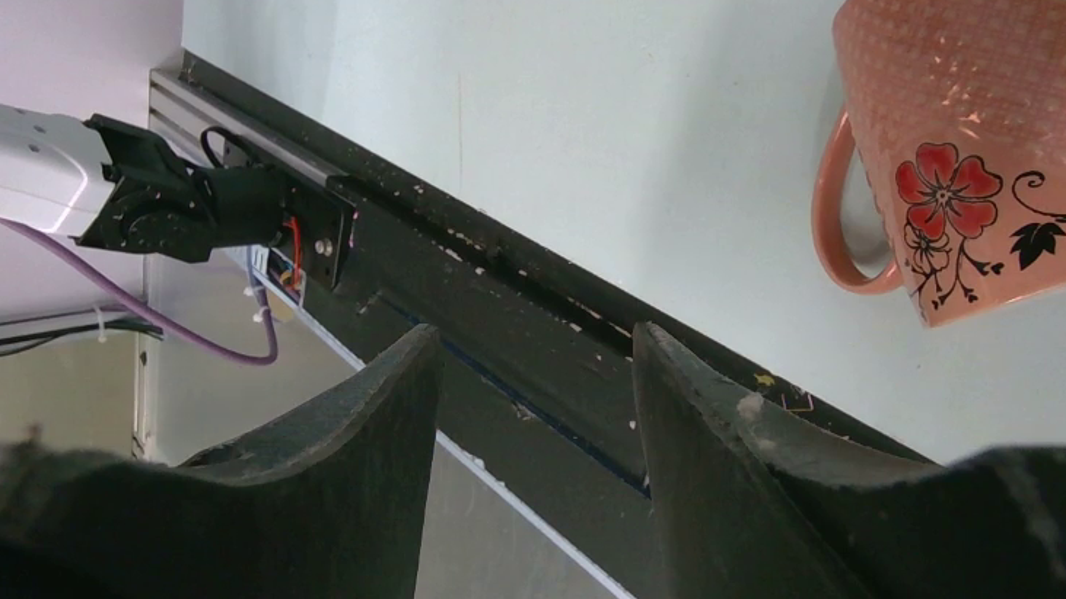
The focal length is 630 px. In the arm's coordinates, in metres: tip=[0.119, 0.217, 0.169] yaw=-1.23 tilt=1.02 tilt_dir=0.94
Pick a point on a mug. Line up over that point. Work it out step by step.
Mug: at (995, 50)
Going straight down, the gripper lands at: (787, 277)
Error right in the image ≈ 0.076 m
Error up in the image ≈ 0.070 m
Image right, in the arm's axes = (cos(yaw), sin(yaw)) = (cos(-1.23), sin(-1.23)) = (0.334, -0.942)
Image up, in the arm's axes = (-sin(yaw), cos(yaw)) = (0.942, 0.334)
Move = error right × image right + error up × image up = 0.076 × (0.334, -0.942) + 0.070 × (0.942, 0.334) = (0.091, -0.048) m
New position = tip + move = (0.119, 0.217) + (0.091, -0.048) = (0.210, 0.169) m
Length of the move = √(0.091² + (-0.048)²) = 0.103 m
Already lined up (within 0.02 m)? 0.103 ≥ 0.02, so no
